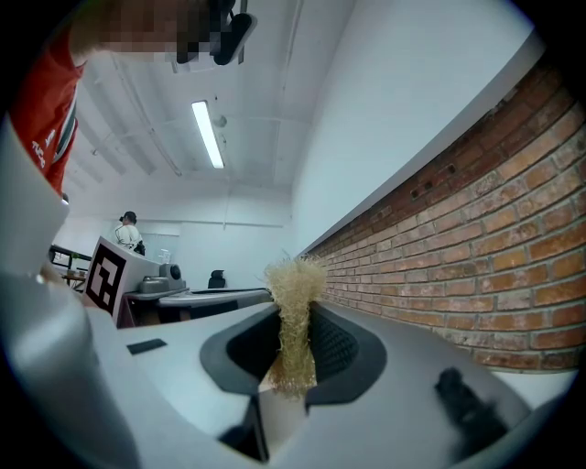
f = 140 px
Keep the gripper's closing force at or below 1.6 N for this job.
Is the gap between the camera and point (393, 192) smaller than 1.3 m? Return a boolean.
true

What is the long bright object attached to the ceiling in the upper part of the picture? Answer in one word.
Light

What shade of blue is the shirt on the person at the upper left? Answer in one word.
Red

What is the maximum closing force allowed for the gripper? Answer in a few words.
1.6 N

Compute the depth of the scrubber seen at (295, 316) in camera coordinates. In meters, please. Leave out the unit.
0.09

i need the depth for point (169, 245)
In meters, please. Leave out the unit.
3.90

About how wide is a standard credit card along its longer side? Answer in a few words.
About 8.6 centimetres

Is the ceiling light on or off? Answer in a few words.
It is on.

